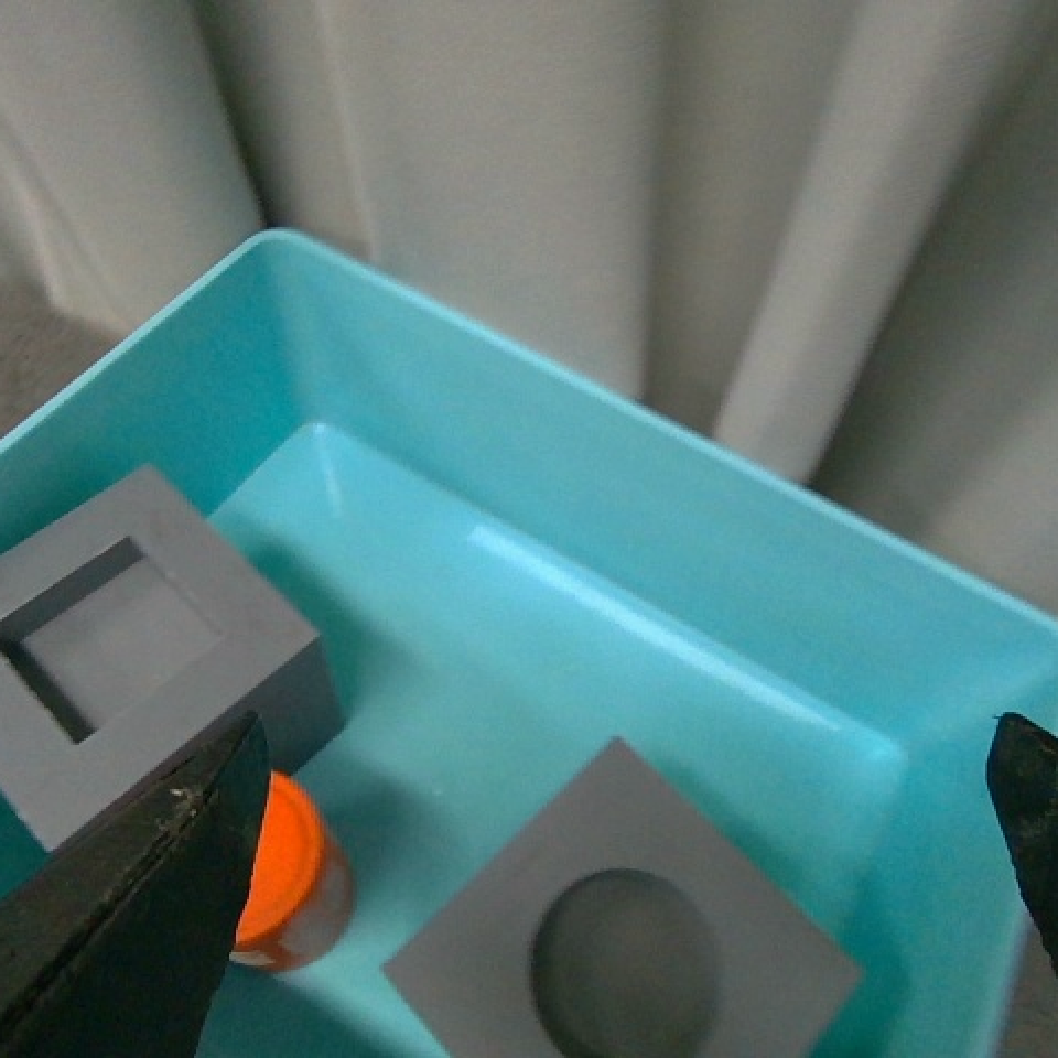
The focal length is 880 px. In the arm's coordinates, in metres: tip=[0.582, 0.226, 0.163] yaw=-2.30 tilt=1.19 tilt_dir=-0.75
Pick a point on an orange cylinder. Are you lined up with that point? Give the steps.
Orange cylinder: at (287, 860)
Going straight down, the gripper lands at: (525, 997)
Gap right in the picture ~ -0.063 m
Gap up in the picture ~ 0.030 m
Picture right, in the arm's axes = (cos(yaw), sin(yaw)) = (cos(-2.30), sin(-2.30)) = (-0.666, -0.746)
Picture up, in the arm's axes = (-sin(yaw), cos(yaw)) = (0.746, -0.666)
Move = gap right * picture right + gap up * picture up = -0.063 * (-0.666, -0.746) + 0.030 * (0.746, -0.666) = (0.064, 0.027) m
Target = tip + move = (0.582, 0.226) + (0.064, 0.027) = (0.646, 0.253) m
Length of the move = sqrt(0.064**2 + 0.027**2) = 0.069 m
Lined up (within 0.02 m)? 0.069 >= 0.02, so no
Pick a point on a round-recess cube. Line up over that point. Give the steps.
Round-recess cube: at (624, 957)
Going straight down, the gripper lands at: (525, 997)
Gap right in the picture ~ 0.027 m
Gap up in the picture ~ 0.012 m
Picture right, in the arm's axes = (cos(yaw), sin(yaw)) = (cos(-2.30), sin(-2.30)) = (-0.666, -0.746)
Picture up, in the arm's axes = (-sin(yaw), cos(yaw)) = (0.746, -0.666)
Move = gap right * picture right + gap up * picture up = 0.027 * (-0.666, -0.746) + 0.012 * (0.746, -0.666) = (-0.009, -0.028) m
Target = tip + move = (0.582, 0.226) + (-0.009, -0.028) = (0.573, 0.198) m
Length of the move = sqrt((-0.009)**2 + (-0.028)**2) = 0.029 m
Lined up before the move (within 0.02 m)? 0.029 >= 0.02, so no
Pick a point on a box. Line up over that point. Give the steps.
Box: at (497, 417)
Going straight down, the gripper lands at: (525, 997)
Gap right in the picture ~ -0.016 m
Gap up in the picture ~ 0.196 m
Picture right, in the arm's axes = (cos(yaw), sin(yaw)) = (cos(-2.30), sin(-2.30)) = (-0.666, -0.746)
Picture up, in the arm's axes = (-sin(yaw), cos(yaw)) = (0.746, -0.666)
Move = gap right * picture right + gap up * picture up = -0.016 * (-0.666, -0.746) + 0.196 * (0.746, -0.666) = (0.157, -0.119) m
Target = tip + move = (0.582, 0.226) + (0.157, -0.119) = (0.739, 0.107) m
Length of the move = sqrt(0.157**2 + (-0.119)**2) = 0.197 m
Lined up before the move (within 0.02 m)? 0.197 >= 0.02, so no
